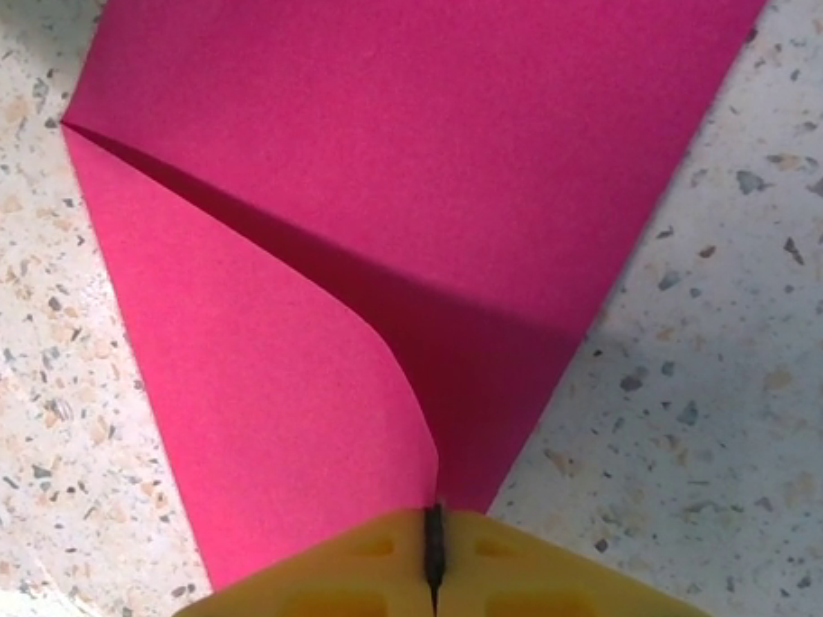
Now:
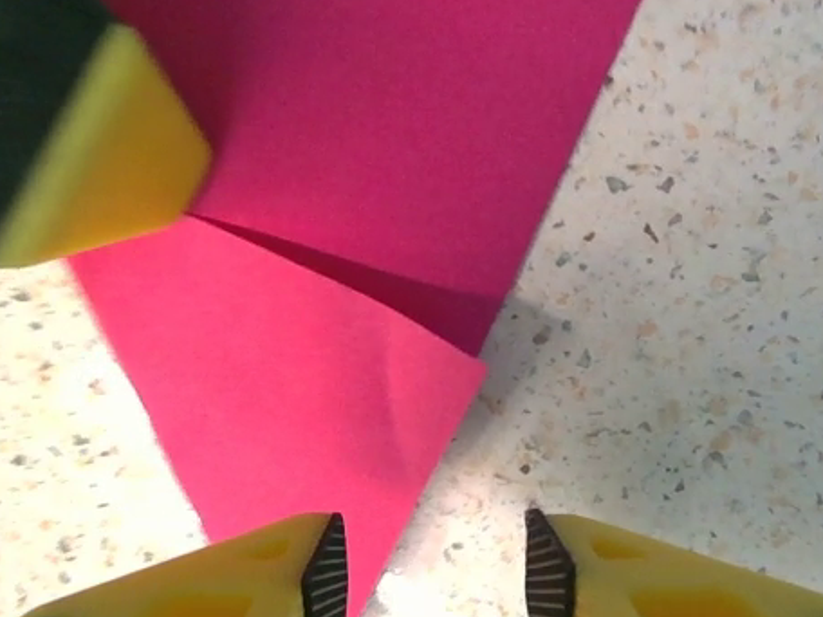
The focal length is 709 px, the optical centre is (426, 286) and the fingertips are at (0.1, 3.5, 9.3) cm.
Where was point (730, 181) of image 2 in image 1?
out of view
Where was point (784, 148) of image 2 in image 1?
out of view
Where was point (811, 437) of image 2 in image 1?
out of view
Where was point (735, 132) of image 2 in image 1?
out of view
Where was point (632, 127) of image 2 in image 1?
[780, 101]
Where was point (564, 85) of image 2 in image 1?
[688, 44]
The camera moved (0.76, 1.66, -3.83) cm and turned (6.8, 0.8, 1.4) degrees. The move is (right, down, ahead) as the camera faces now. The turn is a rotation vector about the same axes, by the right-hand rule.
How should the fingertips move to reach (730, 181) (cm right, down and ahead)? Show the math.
In image 1: out of view, so can't triangulate
Estimated depth ≈ 14.0 cm
Right of the camera = (x - centre x) * depth / focal length = (730 - 426) * 14.0 / 709 = 6.0 cm
Down from the camera = (y - centre y) * depth / focal length = (181 - 286) * 14.0 / 709 = -2.1 cm
From the fingertips = (right, down, depth) - fingertips = (6.0, -2.1, 14.0) - (0.1, 3.5, 9.3) = (5.9, -5.6, 4.7) cm
Between the fingers? no
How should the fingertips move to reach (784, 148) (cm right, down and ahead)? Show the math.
In image 1: out of view, so can't triangulate
Estimated depth ≈ 13.8 cm
Right of the camera = (x - centre x) * depth / focal length = (784 - 426) * 13.8 / 709 = 7.0 cm
Down from the camera = (y - centre y) * depth / focal length = (148 - 286) * 13.8 / 709 = -2.7 cm
From the fingertips = (right, down, depth) - fingertips = (7.0, -2.7, 13.8) - (0.1, 3.5, 9.3) = (6.9, -6.2, 4.5) cm
Between the fingers? no
